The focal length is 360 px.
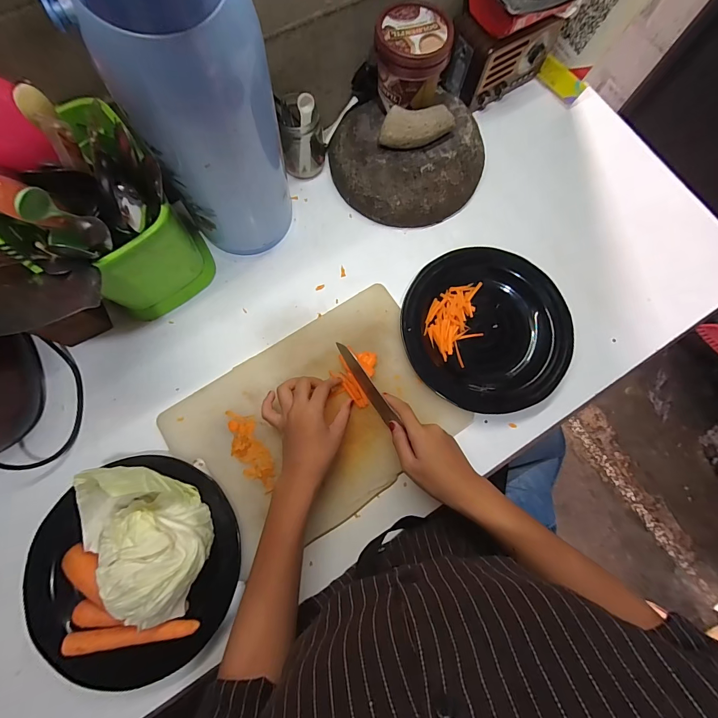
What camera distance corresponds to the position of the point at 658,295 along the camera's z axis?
52.3 centimetres

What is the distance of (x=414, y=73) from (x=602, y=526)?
4.936ft

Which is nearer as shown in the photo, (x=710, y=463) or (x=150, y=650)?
(x=150, y=650)

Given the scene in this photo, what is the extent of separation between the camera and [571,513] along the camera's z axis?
51.68 inches

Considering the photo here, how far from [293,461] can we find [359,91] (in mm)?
539

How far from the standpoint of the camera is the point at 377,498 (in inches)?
18.00

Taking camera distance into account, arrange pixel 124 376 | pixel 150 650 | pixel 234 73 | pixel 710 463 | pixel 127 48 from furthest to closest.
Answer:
1. pixel 710 463
2. pixel 124 376
3. pixel 150 650
4. pixel 234 73
5. pixel 127 48

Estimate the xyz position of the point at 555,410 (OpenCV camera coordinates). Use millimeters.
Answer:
(264, 68, 477)

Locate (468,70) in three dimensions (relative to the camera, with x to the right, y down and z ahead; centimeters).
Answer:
(16.9, -44.7, 53.9)

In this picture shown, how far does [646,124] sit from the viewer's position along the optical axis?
1.291 m

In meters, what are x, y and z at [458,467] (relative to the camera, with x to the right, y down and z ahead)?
(0.108, 0.118, 0.389)

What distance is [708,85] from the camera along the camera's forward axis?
3.470 feet

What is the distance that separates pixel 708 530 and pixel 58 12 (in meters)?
2.021

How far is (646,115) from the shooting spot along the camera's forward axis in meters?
1.277

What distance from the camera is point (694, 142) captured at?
1.162 meters

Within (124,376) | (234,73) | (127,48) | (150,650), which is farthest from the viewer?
(124,376)

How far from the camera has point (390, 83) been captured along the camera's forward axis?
45.1 cm

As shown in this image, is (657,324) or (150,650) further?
(657,324)

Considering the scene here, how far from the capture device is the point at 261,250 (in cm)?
53.1

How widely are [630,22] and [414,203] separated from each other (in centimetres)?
159.2

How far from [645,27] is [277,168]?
171.5 cm

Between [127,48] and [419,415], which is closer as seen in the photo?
[127,48]

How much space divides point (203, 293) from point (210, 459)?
229 mm
